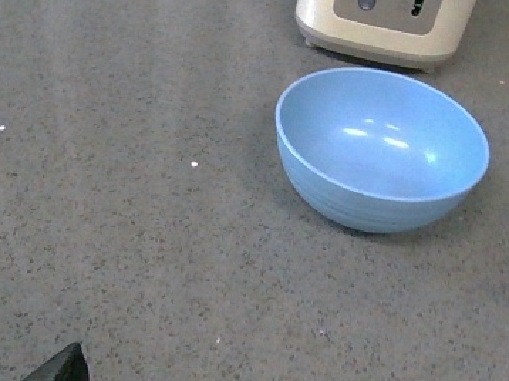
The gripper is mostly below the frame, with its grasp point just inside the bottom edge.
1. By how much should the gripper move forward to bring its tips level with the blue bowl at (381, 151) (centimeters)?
29.9 cm
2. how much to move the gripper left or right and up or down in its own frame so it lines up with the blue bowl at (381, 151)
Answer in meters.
0.073 m right, then 0.072 m down
